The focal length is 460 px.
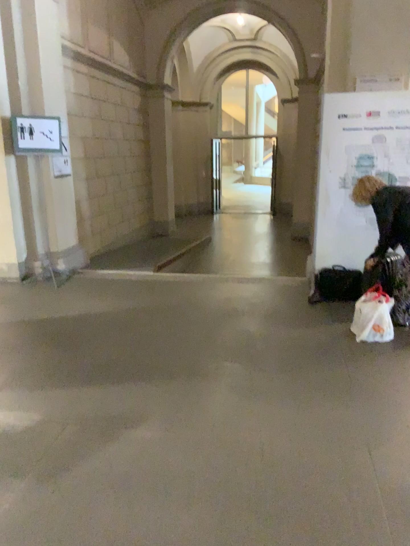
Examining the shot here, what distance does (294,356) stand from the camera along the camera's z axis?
3340mm

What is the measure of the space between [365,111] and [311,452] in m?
3.15

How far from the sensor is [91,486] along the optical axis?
2.06m

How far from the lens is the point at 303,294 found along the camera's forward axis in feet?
15.4

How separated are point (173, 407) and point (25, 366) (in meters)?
1.20

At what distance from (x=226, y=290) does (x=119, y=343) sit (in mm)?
1582

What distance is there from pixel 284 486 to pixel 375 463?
0.49m

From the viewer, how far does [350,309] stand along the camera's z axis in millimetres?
4258

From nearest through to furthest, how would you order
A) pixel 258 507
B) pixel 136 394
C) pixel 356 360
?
pixel 258 507
pixel 136 394
pixel 356 360

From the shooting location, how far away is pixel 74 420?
256 cm

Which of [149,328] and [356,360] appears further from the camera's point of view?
[149,328]

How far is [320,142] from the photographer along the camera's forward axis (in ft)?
14.1

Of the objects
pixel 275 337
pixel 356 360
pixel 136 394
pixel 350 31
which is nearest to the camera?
pixel 136 394

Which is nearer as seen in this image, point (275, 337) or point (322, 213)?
point (275, 337)

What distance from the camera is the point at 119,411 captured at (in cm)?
264

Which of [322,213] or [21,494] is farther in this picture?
[322,213]

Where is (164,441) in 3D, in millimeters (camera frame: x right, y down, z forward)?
(-216, 886, 2377)

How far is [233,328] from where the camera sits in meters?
3.88

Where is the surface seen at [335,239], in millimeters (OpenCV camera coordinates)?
(1280, -322, 4520)

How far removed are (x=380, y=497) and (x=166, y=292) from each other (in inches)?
124

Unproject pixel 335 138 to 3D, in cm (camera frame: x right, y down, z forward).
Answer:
(121, -124, 427)

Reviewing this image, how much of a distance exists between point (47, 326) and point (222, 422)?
2060 mm

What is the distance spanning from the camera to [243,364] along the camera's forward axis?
3.22 metres
